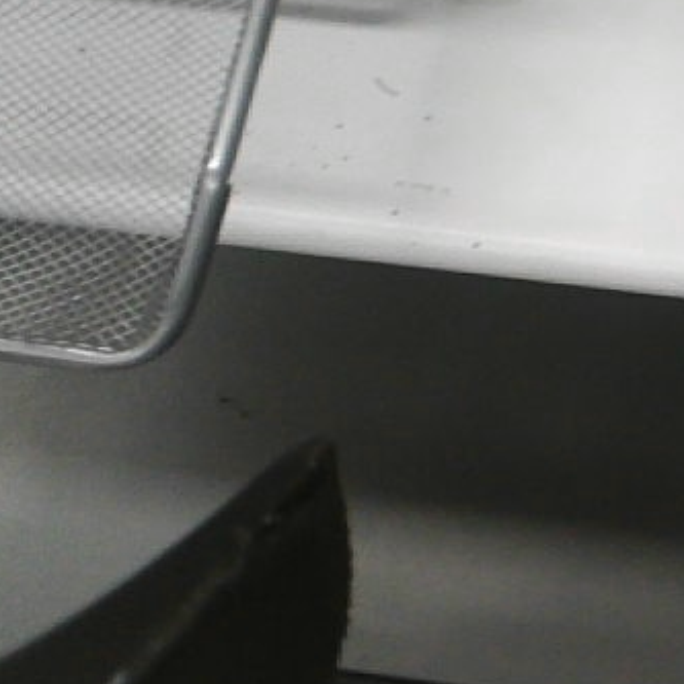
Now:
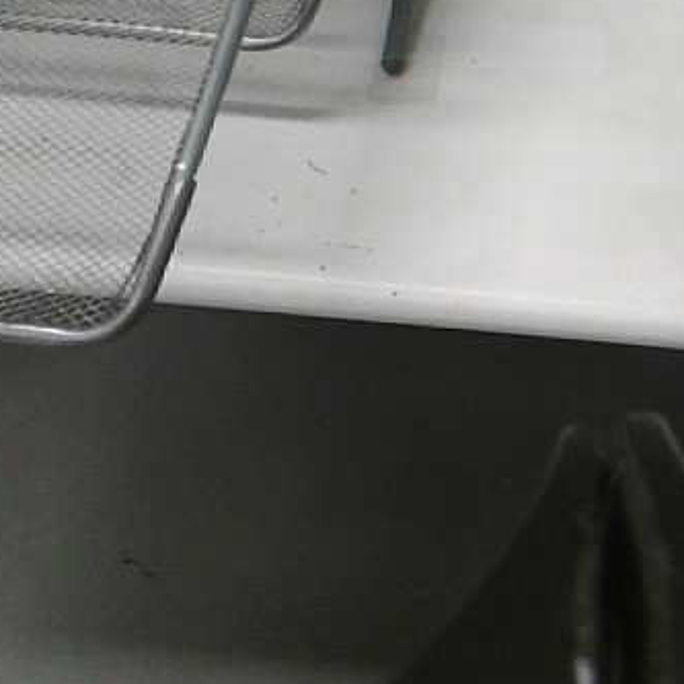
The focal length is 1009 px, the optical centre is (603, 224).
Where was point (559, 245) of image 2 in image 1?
[669, 188]
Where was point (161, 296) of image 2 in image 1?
[219, 241]
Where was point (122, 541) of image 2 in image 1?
[215, 379]
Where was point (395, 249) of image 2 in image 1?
[479, 190]
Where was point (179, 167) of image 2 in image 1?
[211, 166]
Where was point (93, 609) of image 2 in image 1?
[192, 442]
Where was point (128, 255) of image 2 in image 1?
[180, 192]
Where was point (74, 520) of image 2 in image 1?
[168, 358]
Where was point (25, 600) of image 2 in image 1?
[127, 433]
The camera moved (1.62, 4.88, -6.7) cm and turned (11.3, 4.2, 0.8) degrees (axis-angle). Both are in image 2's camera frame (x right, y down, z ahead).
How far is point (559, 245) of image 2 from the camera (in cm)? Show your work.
Same point in image 1: (669, 188)
Lens distortion: small
With the camera's turn undone = (669, 188) rotated by (-11.3, -4.2, -0.8) degrees = (596, 388)
Shift in y = 388 - 245 = 143 px
Pixels from centre = 388 - 224 = 164 px
Depth = (focal length · move down - pixels from centre · move ahead) / shift = (1009 · 4.88 - 164 · (-6.7)) / 143 = (4923.92 - (-1098.8)) / 143 = 6022.72 / 143 = 42.1 cm
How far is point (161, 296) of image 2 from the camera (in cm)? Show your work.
Same point in image 1: (219, 241)
Lens distortion: small
With the camera's turn undone = (219, 241) rotated by (-11.3, -4.2, -0.8) degrees = (123, 454)
Shift in y = 454 - 296 = 158 px
Pixels from centre = 454 - 224 = 230 px
Depth = (focal length · move down - pixels from centre · move ahead) / shift = (1009 · 4.88 - 230 · (-6.7)) / 158 = (4923.92 - (-1541)) / 158 = 6464.92 / 158 = 40.9 cm
